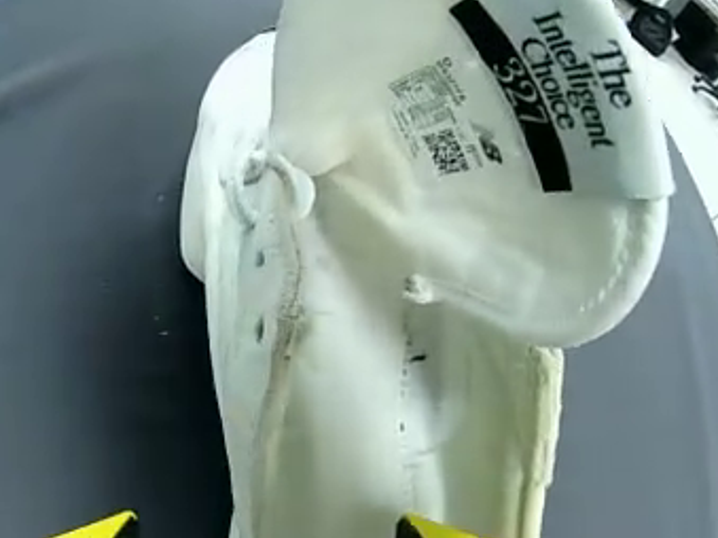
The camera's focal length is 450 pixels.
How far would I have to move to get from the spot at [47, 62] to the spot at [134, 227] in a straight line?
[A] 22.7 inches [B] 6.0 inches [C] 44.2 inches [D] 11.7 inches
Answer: B
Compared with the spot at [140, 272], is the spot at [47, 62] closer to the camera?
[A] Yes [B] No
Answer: B
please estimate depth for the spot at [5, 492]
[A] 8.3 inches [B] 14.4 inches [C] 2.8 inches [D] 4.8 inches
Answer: D
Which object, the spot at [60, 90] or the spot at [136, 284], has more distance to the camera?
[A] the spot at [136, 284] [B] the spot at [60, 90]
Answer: B
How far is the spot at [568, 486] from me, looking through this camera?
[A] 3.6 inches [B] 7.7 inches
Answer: B
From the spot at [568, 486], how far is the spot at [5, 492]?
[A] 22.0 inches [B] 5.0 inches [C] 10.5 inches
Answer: C
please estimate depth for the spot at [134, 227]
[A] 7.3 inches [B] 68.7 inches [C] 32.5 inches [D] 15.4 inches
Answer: A
